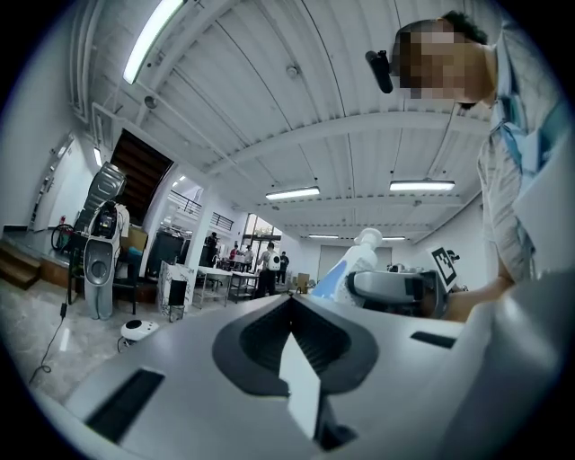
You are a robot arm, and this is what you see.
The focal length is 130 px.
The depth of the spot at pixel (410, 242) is 3.80 meters.
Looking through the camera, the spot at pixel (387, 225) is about 3.99 meters away.
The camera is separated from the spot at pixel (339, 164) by 2.09 meters.
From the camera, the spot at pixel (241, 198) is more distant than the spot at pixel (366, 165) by 1.59 meters.
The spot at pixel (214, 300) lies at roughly 2.85 meters from the camera.
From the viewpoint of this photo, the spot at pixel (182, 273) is 1.80 meters away.
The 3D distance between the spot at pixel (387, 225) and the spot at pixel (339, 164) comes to 3.29 meters.
